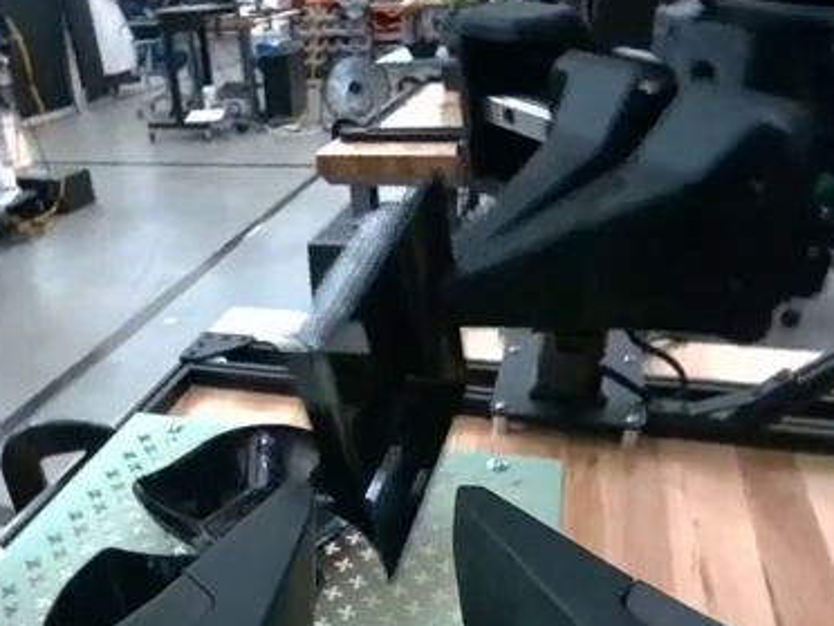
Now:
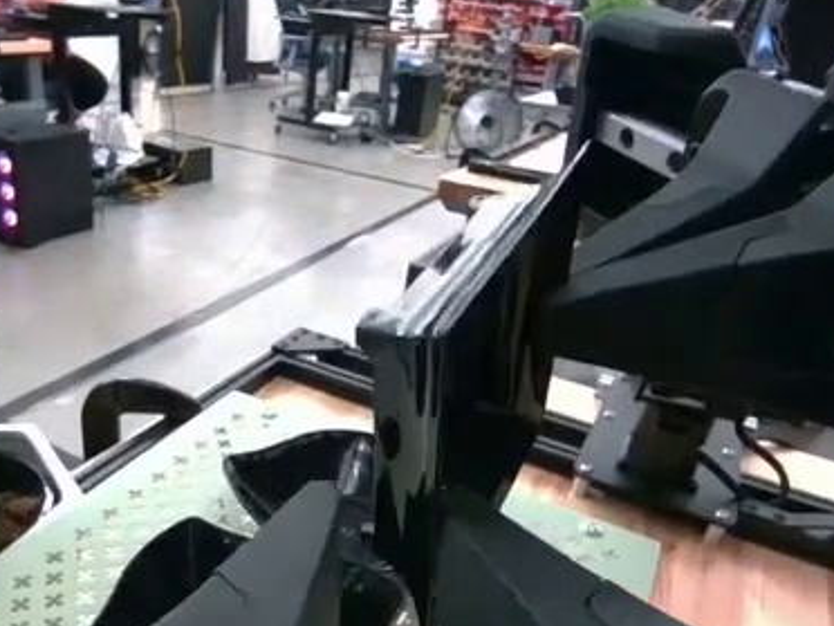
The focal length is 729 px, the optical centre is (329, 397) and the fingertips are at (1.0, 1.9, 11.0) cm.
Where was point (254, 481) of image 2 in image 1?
[168, 497]
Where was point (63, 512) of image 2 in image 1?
out of view
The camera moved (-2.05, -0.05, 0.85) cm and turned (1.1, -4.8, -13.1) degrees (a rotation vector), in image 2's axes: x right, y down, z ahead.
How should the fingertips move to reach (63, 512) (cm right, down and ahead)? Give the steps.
Same point in image 1: out of view, so can't triangulate
Estimated depth ≈ 31.3 cm
Right of the camera = (x − centre x) × depth ÷ focal length = (63 − 329) × 31.3 ÷ 729 = -11.4 cm
Down from the camera = (y − centre y) × depth ÷ focal length = (512 − 397) × 31.3 ÷ 729 = 4.9 cm
Offset = (right, down, depth) − fingertips = (-11.4, 4.9, 31.3) − (1.0, 1.9, 11.0) = (-12.4, 3.0, 20.3) cm
Is that point where the fingertips would close? no
